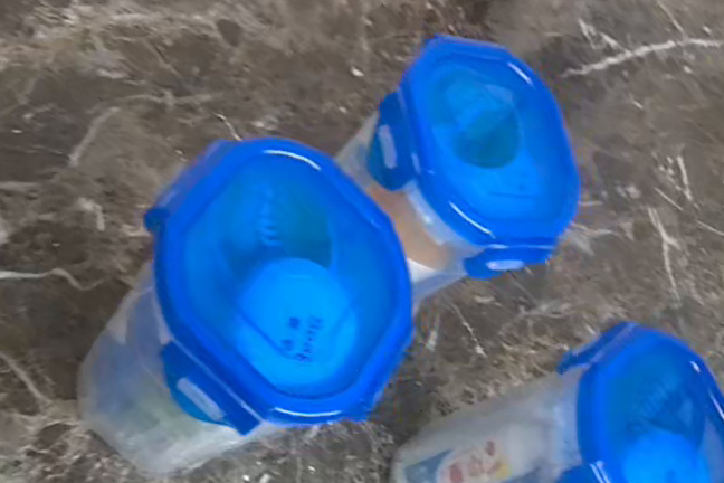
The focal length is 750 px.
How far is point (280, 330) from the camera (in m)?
0.219
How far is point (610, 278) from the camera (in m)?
0.526
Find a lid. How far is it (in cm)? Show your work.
Location: (279, 254)
Opposite edges: (262, 139), (299, 423)
Size in the image = √((299 − 262)² + (423 − 139)²) = 286 px
Physical size ≈ 8.3 cm
Depth = focal length × physical size / size in the image = 750 × 8.3 / 286 = 21.8 cm
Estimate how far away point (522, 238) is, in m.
0.280
